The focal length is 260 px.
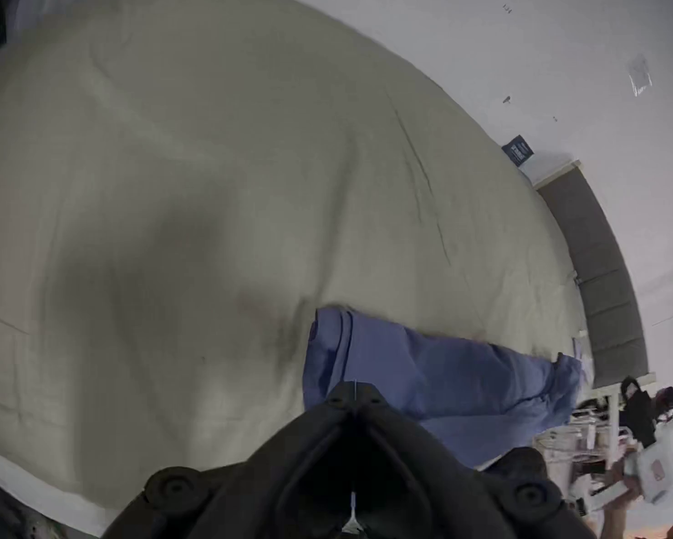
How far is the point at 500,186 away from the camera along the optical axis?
608 millimetres

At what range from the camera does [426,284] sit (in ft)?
0.856

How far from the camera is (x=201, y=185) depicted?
0.554ft

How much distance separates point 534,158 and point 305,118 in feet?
4.764

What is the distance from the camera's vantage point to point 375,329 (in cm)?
19.4

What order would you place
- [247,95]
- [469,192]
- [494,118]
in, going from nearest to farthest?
[247,95] → [469,192] → [494,118]

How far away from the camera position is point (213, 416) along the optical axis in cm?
12.3

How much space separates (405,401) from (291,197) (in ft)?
0.650

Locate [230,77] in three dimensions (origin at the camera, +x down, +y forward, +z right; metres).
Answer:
(-0.215, 0.224, -0.124)

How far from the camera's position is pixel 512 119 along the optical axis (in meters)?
0.902

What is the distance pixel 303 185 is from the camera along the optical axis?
8.62 inches

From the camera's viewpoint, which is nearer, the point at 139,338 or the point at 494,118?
the point at 139,338

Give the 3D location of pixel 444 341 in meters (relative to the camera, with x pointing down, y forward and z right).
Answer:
(0.071, 0.231, 0.105)

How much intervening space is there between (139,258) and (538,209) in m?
1.287

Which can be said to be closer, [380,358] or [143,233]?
[143,233]

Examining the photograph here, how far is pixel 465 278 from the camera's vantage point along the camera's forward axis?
30.9cm

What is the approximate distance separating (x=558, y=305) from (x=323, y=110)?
82.4 cm

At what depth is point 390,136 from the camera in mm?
343

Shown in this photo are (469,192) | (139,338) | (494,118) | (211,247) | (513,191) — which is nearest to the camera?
(139,338)

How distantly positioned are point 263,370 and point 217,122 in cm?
20.8

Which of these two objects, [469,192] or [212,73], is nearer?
[212,73]

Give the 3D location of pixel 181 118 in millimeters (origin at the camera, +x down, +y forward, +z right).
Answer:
(-132, 176, -138)

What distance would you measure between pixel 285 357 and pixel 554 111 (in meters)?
1.486
